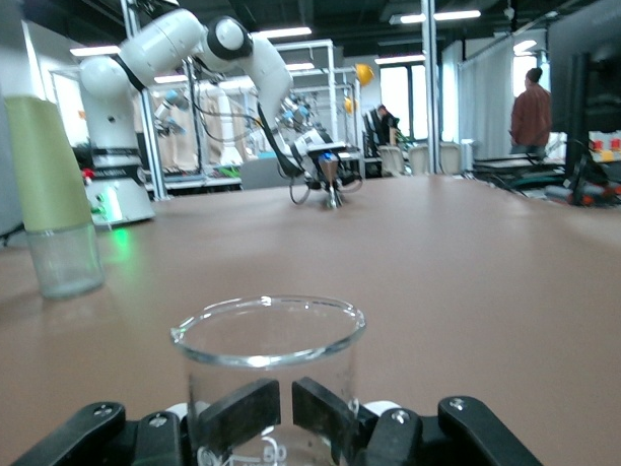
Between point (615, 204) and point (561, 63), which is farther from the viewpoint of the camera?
point (561, 63)

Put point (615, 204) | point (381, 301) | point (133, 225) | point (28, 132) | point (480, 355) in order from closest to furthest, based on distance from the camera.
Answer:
point (480, 355)
point (381, 301)
point (28, 132)
point (615, 204)
point (133, 225)

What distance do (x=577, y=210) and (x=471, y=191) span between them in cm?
39.9

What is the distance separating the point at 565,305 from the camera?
338mm

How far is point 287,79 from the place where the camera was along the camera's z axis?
1.223m

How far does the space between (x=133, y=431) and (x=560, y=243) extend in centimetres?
57.0

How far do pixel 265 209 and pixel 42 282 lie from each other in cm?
66.7

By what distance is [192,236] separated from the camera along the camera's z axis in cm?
81.5

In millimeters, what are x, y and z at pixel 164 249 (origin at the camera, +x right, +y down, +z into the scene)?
(-261, 29, 705)

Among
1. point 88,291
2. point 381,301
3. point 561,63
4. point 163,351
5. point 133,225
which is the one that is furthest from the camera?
point 561,63

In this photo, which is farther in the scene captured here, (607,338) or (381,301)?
(381,301)

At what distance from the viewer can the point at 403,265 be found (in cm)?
49.6

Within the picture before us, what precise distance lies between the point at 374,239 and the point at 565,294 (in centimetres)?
31.9

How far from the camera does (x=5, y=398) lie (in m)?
0.275

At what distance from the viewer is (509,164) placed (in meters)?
1.307

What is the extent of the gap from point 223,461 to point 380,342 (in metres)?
0.229

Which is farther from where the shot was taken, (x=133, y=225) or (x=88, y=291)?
(x=133, y=225)

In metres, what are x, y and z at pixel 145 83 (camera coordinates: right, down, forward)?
(-0.430, -0.389, 1.027)

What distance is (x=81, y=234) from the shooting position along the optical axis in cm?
48.0

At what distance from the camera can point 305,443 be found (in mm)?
97

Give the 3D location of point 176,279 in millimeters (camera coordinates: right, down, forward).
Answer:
(-176, 61, 517)

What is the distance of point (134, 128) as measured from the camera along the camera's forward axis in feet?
3.308

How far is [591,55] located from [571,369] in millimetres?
1015
